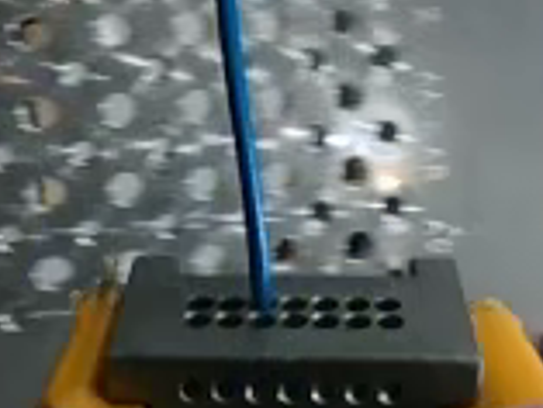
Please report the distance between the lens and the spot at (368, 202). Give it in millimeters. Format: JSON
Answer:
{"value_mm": 276}
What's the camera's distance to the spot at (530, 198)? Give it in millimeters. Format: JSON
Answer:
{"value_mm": 286}
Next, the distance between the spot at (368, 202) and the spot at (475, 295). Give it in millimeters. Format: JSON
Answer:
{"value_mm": 40}
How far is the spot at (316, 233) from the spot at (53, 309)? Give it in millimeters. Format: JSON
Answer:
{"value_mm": 70}
